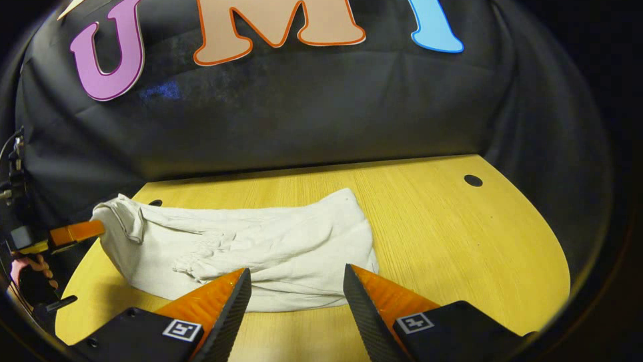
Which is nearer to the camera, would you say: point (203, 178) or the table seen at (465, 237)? The table seen at (465, 237).
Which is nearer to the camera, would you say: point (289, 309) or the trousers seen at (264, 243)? Point (289, 309).
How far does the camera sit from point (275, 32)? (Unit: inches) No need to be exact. Around 12 in.
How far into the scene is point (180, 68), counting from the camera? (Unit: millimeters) Around 309 mm.
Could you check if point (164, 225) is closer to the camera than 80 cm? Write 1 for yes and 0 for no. 1
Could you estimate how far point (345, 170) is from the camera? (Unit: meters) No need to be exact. Around 0.56 m.
